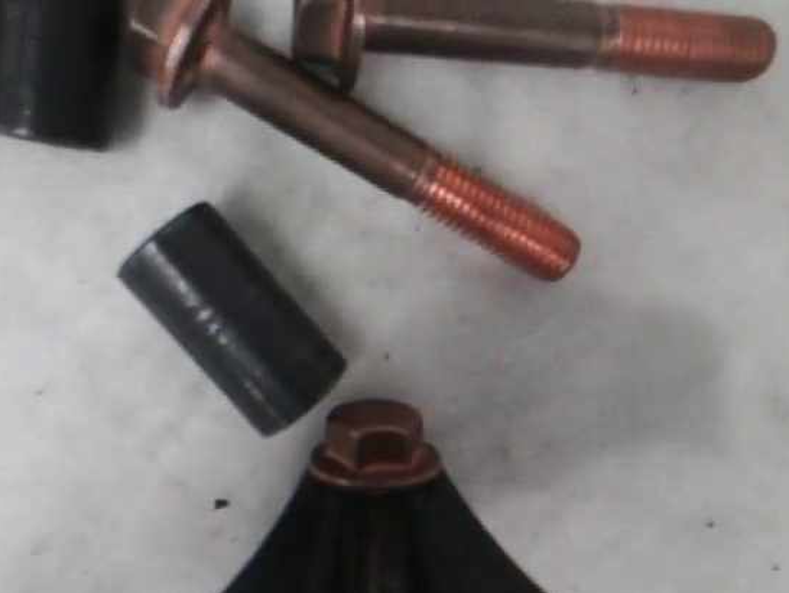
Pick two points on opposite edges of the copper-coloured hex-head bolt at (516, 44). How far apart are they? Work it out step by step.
Real size: about 7.4 cm
Endpoints: (294, 44), (775, 44)
Size in the image = 775 - 294 = 481 px
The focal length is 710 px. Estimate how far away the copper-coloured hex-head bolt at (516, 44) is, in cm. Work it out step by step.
Depth = focal length * real size / size in the image = 710 * 7.4 / 481 = 10.9 cm
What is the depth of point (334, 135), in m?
0.105
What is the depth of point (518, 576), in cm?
8.2
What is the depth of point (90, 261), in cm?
11.8
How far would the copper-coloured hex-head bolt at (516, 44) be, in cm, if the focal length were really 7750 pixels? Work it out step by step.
Depth = focal length * real size / size in the image = 7750 * 7.4 / 481 = 119.2 cm
